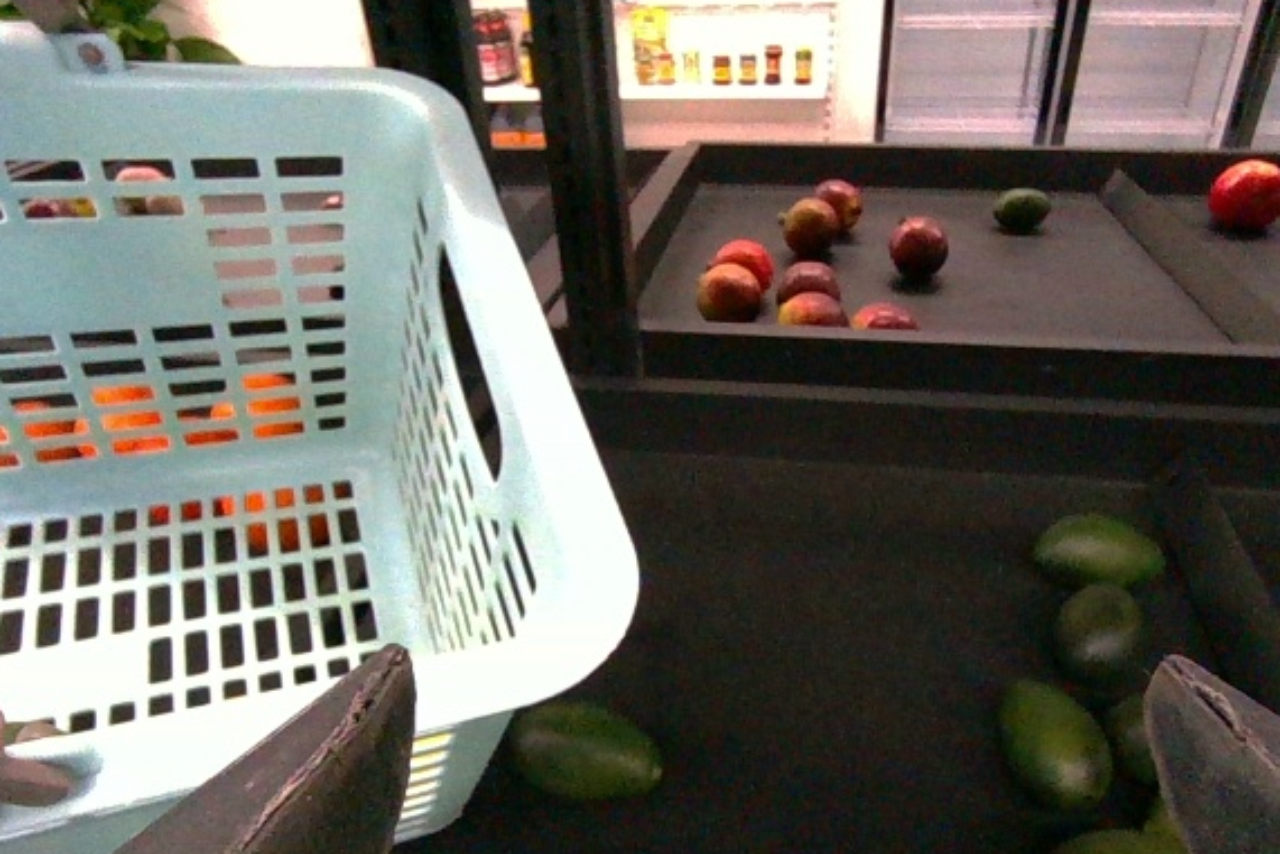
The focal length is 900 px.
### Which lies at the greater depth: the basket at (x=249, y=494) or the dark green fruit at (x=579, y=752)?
The dark green fruit is further.

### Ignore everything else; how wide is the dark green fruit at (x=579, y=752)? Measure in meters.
It's about 0.057 m across.

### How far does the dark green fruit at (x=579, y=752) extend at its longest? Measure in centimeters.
Looks like 9.1 cm.

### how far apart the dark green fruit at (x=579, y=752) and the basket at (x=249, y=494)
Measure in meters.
approx 0.235 m

